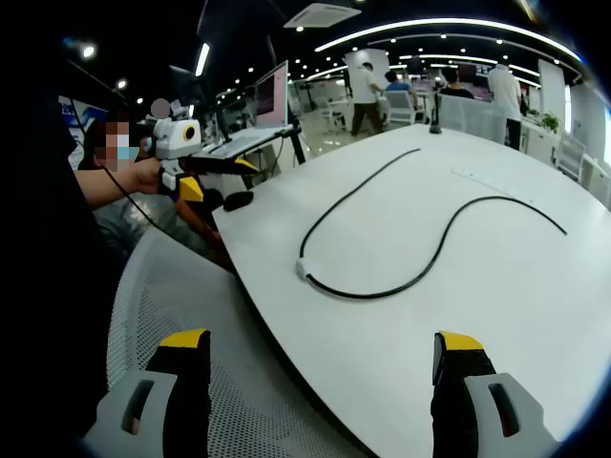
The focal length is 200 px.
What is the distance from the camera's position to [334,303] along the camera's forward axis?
25.5cm

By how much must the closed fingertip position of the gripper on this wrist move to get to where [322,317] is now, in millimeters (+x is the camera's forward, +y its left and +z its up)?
(119, -6, -41)

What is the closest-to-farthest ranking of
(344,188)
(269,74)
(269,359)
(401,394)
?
(401,394) → (269,359) → (344,188) → (269,74)

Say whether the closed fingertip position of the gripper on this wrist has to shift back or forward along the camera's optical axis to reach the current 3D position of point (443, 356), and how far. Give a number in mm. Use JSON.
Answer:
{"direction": "back", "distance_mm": 59}

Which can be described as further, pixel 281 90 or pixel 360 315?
pixel 281 90

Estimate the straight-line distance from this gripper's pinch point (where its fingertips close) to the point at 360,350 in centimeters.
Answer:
10.9

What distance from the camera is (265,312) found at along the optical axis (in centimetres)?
26.7

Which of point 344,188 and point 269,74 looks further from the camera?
point 269,74

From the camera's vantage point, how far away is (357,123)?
339.5 cm

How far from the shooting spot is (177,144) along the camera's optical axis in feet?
0.803

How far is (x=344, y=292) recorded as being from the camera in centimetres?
25.8

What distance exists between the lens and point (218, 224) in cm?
49.8

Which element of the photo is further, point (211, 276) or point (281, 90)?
point (281, 90)

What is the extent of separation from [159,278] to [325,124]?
5066 mm

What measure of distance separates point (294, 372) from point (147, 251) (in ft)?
0.840

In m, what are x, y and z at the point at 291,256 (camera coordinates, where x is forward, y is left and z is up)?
(0.346, 0.039, -0.033)

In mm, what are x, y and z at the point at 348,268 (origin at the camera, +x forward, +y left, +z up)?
(296, -51, -47)

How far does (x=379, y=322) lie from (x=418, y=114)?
3246 mm

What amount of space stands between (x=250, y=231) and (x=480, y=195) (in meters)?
0.545

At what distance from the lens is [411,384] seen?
149 mm

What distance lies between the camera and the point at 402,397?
0.464ft

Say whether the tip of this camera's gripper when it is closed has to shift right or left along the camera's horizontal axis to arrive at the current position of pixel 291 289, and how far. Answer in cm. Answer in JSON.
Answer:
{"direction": "left", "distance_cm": 3.8}

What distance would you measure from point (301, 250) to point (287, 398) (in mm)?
231

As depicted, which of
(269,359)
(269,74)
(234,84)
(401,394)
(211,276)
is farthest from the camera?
(234,84)

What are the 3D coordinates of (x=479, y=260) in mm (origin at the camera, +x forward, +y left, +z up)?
(235, -257, -36)

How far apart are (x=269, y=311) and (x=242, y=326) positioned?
5.2cm

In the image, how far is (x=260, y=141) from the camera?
55.8cm
